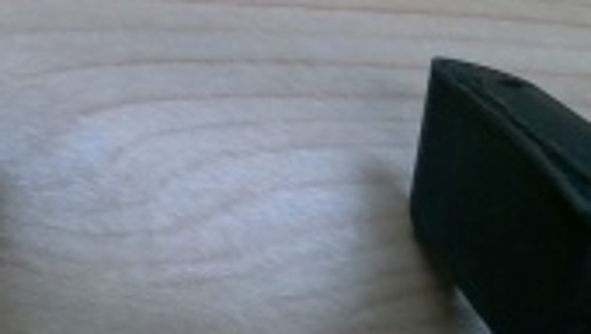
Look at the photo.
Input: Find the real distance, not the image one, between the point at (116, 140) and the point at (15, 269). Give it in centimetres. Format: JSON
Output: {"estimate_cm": 2.3}
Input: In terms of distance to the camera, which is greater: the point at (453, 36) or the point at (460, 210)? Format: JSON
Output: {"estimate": "point at (453, 36)"}
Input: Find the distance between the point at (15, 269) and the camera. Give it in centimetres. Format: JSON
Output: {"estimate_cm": 9.8}
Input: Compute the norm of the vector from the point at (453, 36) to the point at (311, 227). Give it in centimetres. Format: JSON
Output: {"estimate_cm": 4.2}
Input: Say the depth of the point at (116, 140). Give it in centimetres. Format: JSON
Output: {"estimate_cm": 10.8}
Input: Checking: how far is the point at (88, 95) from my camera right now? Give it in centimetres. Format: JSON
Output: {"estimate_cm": 11.0}
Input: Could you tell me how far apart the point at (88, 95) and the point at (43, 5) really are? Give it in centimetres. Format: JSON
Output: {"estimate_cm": 1.8}
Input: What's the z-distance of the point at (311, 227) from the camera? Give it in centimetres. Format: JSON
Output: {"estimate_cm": 11.0}
